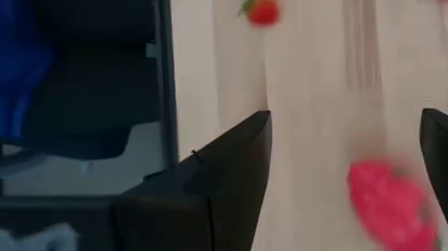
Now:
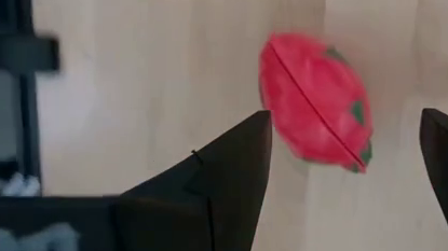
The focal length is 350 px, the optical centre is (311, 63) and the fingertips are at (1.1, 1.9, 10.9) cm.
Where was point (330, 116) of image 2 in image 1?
[405, 220]
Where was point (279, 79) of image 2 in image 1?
[365, 196]
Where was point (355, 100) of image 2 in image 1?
[420, 205]
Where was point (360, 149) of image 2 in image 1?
[430, 241]
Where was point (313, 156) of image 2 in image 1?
[400, 249]
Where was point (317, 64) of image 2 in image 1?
[389, 181]
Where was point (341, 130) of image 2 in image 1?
[414, 229]
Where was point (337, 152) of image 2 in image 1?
[414, 246]
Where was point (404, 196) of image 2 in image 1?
out of view
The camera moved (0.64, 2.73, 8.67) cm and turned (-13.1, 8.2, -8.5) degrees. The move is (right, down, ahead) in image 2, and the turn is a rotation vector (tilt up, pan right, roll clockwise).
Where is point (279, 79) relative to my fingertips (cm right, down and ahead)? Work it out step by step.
In image 1: (365, 196)
Lens distortion: small, but there's too little parallax to triangulate reliably
Estimated depth ≈ 15.6 cm
Right of the camera = (x - centre x) * depth / focal length = (279 - 311) * 15.6 / 350 = -1.4 cm
Down from the camera = (y - centre y) * depth / focal length = (79 - 63) * 15.6 / 350 = 0.7 cm
From the fingertips = (right, down, depth) - fingertips = (-1.4, 0.7, 15.6) - (1.1, 1.9, 10.9) = (-2.5, -1.2, 4.7) cm
If I closed now, would that point be between the fingertips? no
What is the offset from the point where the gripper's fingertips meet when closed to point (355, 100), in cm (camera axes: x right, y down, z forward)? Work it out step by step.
In image 1: (420, 205)
Lens distortion: small, but there's too little parallax to triangulate reliably
Estimated depth ≈ 15.4 cm
Right of the camera = (x - centre x) * depth / focal length = (355 - 311) * 15.4 / 350 = 1.9 cm
Down from the camera = (y - centre y) * depth / focal length = (100 - 63) * 15.4 / 350 = 1.6 cm
From the fingertips = (right, down, depth) - fingertips = (1.9, 1.6, 15.4) - (1.1, 1.9, 10.9) = (0.8, -0.3, 4.5) cm
If I closed now, would that point be between the fingertips? no
